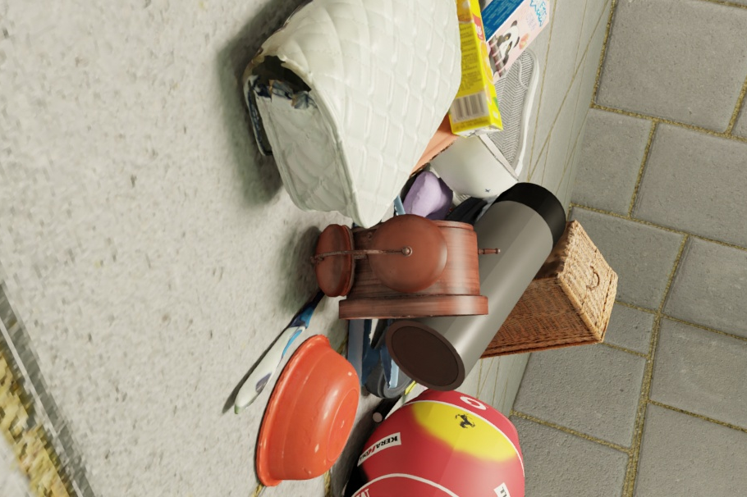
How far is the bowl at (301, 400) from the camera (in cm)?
63.2
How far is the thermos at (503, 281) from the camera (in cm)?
75.2
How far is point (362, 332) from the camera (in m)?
0.70
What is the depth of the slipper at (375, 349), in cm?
84.6
